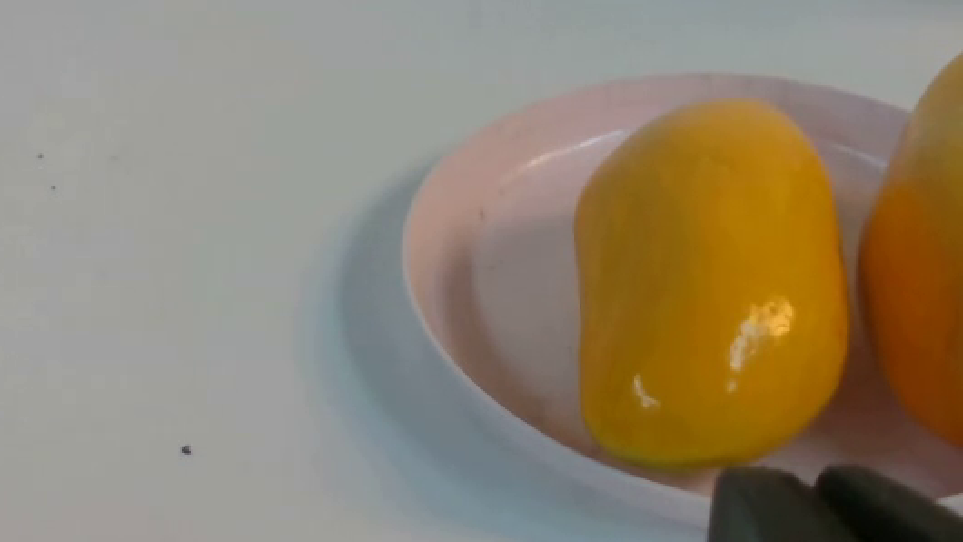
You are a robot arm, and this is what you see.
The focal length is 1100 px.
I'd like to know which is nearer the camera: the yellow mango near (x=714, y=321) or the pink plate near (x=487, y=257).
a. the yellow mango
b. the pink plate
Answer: a
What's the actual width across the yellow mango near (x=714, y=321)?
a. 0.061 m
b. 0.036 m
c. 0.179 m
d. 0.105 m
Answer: a
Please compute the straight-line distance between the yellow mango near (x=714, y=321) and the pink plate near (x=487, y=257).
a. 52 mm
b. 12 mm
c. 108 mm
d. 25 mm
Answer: c
